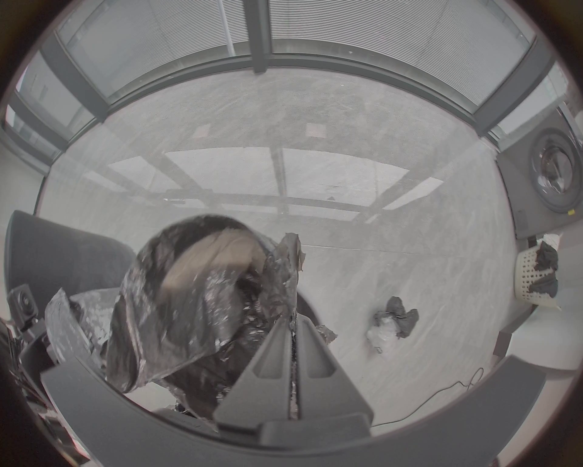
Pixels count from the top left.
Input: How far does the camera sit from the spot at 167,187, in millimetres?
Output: 454 millimetres
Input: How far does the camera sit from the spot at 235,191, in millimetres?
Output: 446 millimetres
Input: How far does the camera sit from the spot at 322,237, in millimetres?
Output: 419 millimetres
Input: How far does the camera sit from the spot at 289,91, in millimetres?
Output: 539 millimetres
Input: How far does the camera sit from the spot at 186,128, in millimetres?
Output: 508 millimetres
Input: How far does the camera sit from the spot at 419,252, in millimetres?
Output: 408 millimetres
